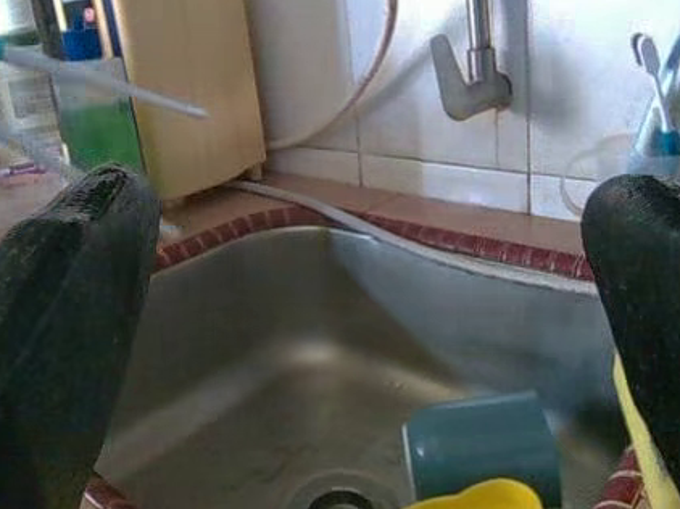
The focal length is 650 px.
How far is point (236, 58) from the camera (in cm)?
71.1
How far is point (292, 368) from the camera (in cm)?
64.2
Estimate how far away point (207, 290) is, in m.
0.608
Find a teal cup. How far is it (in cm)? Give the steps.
Position in the image: (463, 443)
Edges: (407, 465), (556, 448)
Size in pixels = √((556 − 407)² + (465 − 448)²) = 150 px
Actual size ≈ 9.9 cm
Depth = focal length × actual size / size in pixels = 650 × 9.9 / 150 = 42.9 cm
